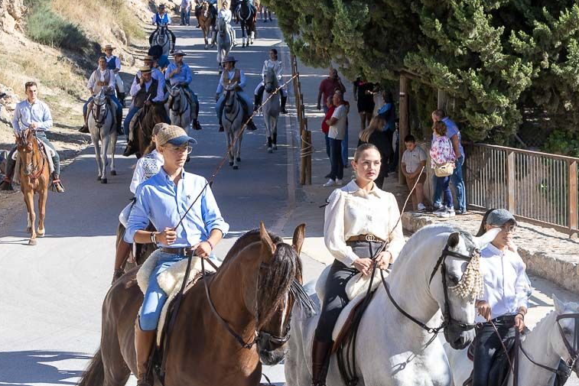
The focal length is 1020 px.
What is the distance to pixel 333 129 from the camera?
72.9 ft

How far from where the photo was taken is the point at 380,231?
8010mm

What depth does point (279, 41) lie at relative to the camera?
5155 centimetres

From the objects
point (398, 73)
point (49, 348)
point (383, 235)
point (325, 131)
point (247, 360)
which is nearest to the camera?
point (247, 360)

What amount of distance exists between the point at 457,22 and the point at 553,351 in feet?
37.3

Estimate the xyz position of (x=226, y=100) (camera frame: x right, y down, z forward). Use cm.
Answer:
(-155, -229, 2533)

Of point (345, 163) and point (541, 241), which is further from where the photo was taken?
point (345, 163)

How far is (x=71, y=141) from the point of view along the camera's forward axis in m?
30.3

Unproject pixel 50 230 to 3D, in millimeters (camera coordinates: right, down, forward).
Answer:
(-4453, 702, 19297)

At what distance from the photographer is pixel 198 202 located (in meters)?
7.86

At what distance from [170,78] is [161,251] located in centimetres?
1820

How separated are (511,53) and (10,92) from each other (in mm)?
18580

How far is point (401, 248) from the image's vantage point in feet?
25.3

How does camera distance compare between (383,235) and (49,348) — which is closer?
(383,235)

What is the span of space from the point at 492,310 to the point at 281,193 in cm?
1453

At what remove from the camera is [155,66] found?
24692 millimetres

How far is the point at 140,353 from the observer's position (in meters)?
7.34

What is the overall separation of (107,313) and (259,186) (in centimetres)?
1484

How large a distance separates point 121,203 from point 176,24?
39.8 meters

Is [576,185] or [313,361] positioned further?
[576,185]

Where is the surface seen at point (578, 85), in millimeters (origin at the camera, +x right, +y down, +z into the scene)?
(5191, -1925, 18058)

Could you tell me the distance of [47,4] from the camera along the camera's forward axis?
42.3 meters

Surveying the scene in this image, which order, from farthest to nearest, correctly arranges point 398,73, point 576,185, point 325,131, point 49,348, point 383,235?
point 325,131, point 398,73, point 576,185, point 49,348, point 383,235
